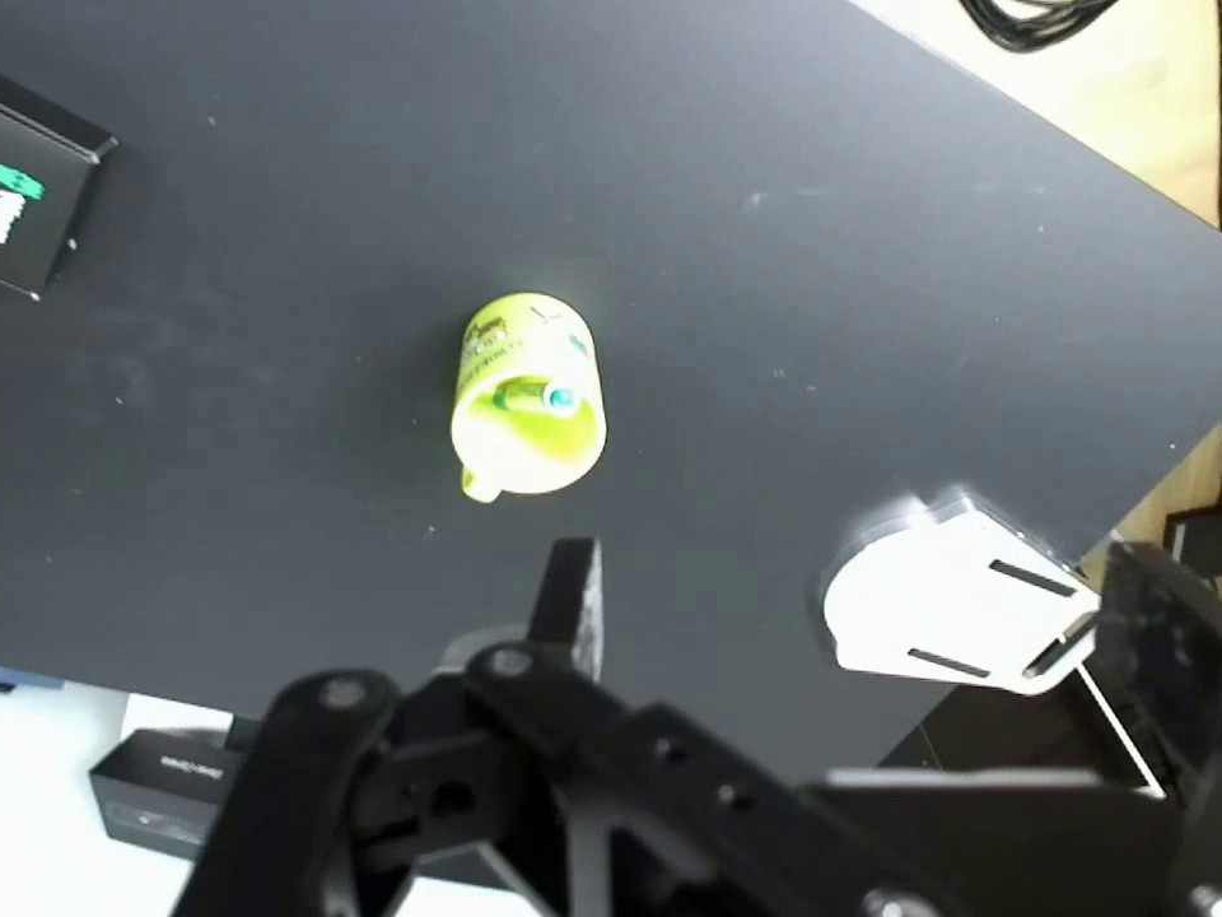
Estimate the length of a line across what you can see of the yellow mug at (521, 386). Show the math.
Real span ≈ 12.3 cm
Opposite edges: (508, 295), (538, 492)
Apparent span = √((538 − 508)² + (492 − 295)²) = 199 px
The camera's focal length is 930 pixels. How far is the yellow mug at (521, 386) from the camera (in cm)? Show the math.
Depth = focal length × real span ÷ apparent span = 930 × 12.3 ÷ 199 = 57.5 cm
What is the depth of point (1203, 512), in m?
1.87
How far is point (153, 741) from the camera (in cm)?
105.1
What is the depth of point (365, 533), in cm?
68.7
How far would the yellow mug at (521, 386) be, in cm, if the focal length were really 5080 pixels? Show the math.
Depth = focal length × real span ÷ apparent span = 5080 × 12.3 ÷ 199 = 314.0 cm
